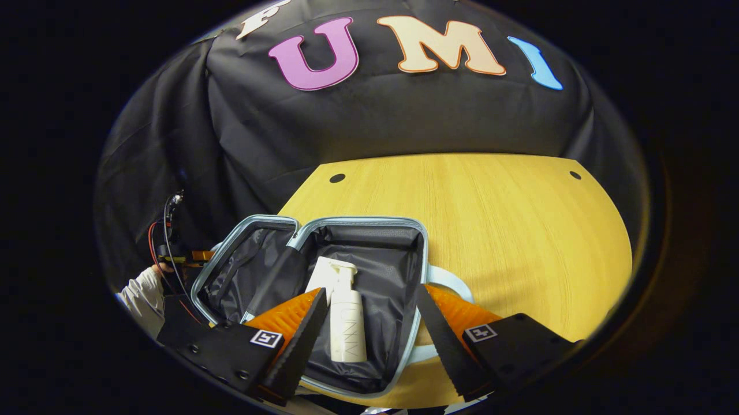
For this image, determine the depth of the worktop at x=491, y=230. Answer in m. Leave out the unit.
0.325

Is it more than 0.11 m from the camera to the pump bottle at x=346, y=320?
yep

What is the depth value of the suitcase at x=358, y=230? Answer in m. Leave out the unit.
0.341

Report the point-to-point distance between the spot at x=459, y=327 and the suitcase at x=358, y=230. Answer in m. Leave out the unit.
0.276

the camera and the spot at x=281, y=84 more than 0.9 m apart?
nope

What's the distance to the spot at x=510, y=276 from the camera position? Answer in m. Leave out the unit.
0.236

Which is closer: the spot at x=305, y=125, the spot at x=332, y=251?
spot at x=332, y=251

